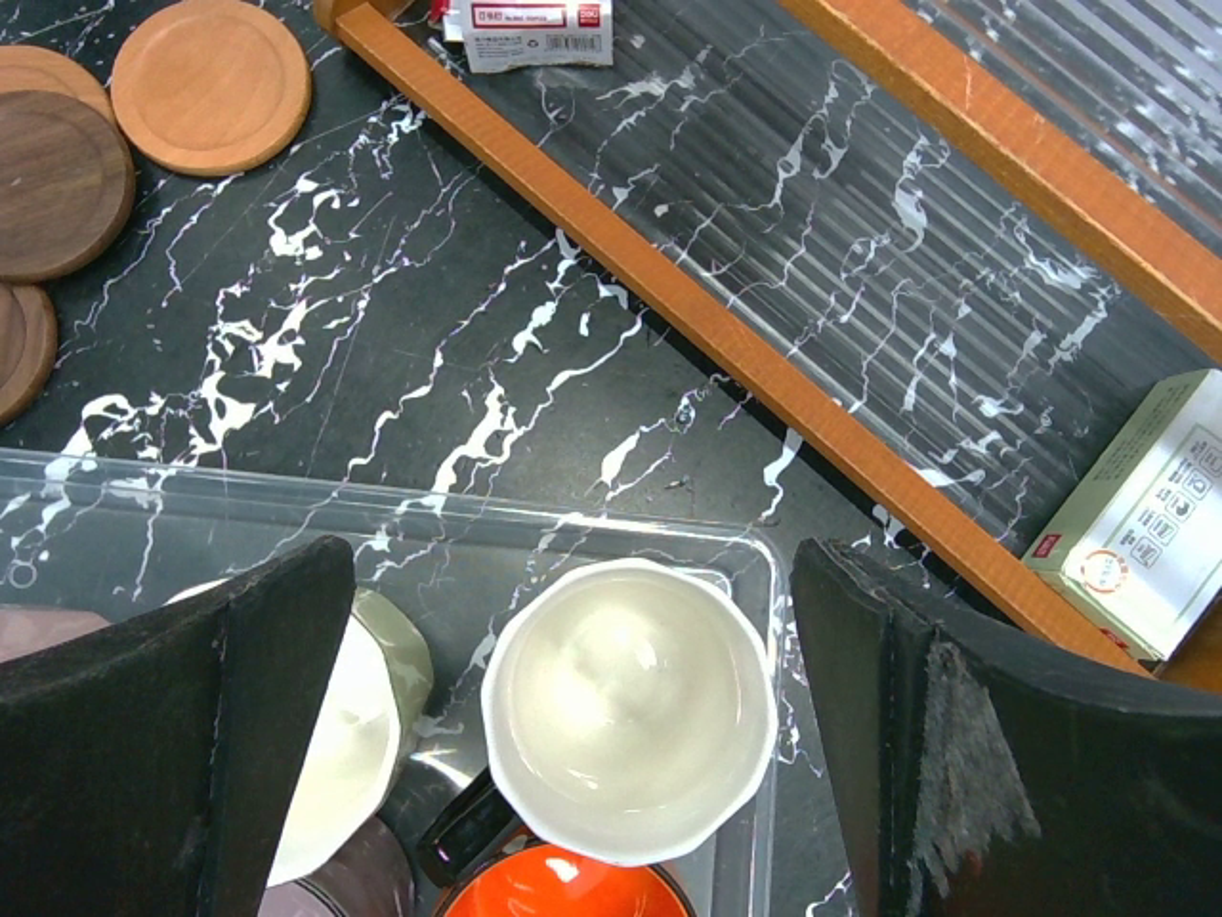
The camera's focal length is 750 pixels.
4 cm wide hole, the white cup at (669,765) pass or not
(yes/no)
No

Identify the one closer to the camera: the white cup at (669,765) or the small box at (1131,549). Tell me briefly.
The white cup, by the look of it.

